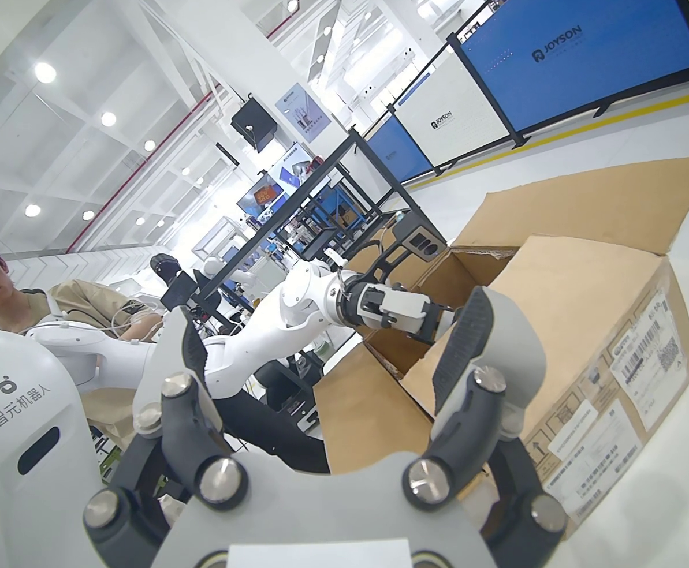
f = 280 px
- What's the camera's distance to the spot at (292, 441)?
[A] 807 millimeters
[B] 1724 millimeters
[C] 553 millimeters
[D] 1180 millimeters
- D
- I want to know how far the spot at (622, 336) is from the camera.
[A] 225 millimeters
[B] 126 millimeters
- A
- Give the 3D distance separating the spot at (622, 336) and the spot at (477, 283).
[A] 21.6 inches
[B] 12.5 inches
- B
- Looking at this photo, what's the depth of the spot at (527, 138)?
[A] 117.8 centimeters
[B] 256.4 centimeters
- B
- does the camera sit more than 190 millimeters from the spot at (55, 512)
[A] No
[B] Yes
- B
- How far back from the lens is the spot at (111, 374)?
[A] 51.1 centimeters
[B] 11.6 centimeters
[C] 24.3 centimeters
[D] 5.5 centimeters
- A
